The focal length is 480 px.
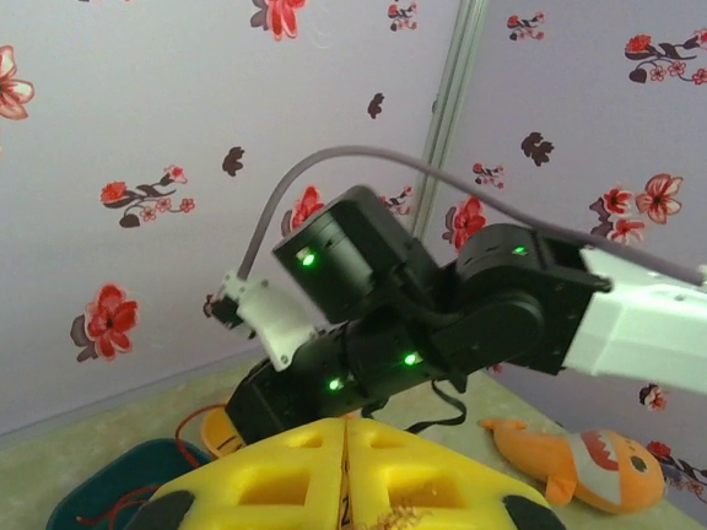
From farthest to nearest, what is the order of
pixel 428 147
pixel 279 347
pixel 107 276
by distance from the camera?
pixel 428 147 → pixel 107 276 → pixel 279 347

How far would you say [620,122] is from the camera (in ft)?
2.323

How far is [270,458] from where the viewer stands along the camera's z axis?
0.072 meters

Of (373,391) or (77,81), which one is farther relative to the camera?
(77,81)

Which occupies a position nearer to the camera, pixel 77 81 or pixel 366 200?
pixel 366 200

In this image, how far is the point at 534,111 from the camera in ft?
2.597

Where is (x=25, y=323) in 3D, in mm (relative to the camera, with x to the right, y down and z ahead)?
(-395, 70, 565)

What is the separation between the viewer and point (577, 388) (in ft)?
2.716

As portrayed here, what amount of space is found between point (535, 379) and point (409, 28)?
0.644m

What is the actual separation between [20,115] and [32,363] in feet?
1.006

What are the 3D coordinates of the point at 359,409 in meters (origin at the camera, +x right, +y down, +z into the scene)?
(0.003, 0.094, 0.315)

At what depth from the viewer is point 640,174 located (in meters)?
0.703

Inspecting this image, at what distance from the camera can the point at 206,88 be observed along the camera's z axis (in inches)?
23.41

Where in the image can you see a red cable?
(125, 498)

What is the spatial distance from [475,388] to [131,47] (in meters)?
0.715

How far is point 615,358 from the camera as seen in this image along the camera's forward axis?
0.253 m

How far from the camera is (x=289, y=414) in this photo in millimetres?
323

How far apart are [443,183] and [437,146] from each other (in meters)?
0.074
